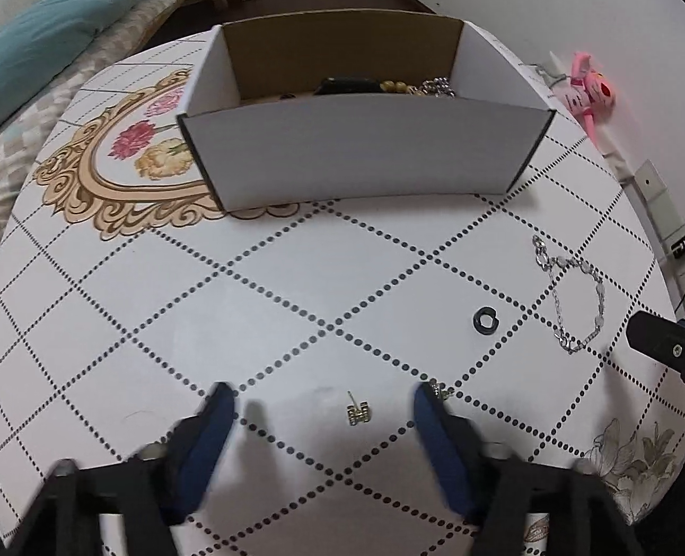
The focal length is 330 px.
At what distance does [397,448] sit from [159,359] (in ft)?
0.39

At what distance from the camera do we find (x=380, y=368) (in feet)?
0.46

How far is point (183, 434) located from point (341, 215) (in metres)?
0.13

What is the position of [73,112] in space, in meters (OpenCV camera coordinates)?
(-0.306, -0.202, 0.243)

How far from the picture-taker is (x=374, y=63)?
0.672ft

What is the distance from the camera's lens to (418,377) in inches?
5.44

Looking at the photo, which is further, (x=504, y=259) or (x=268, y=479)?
(x=504, y=259)

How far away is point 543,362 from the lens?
0.462 ft

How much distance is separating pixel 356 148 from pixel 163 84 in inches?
9.71

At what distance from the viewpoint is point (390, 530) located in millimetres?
108

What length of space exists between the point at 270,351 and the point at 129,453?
91 millimetres

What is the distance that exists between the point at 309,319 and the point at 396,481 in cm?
8.4

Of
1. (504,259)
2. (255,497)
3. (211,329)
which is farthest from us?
(504,259)

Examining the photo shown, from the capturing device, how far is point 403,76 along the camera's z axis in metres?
0.22

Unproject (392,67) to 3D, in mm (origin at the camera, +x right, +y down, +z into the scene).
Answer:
(40, -161, 208)

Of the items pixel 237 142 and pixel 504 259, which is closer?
pixel 237 142

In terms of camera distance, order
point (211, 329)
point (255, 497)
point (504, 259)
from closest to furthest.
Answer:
point (255, 497)
point (211, 329)
point (504, 259)

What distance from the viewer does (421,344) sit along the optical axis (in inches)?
5.70

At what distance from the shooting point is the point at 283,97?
0.707ft

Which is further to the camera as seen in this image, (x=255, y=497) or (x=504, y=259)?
(x=504, y=259)

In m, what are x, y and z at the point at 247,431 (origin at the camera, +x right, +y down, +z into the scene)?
(-0.041, 0.066, 0.126)

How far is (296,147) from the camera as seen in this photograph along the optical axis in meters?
0.14

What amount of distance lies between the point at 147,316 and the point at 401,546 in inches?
6.58
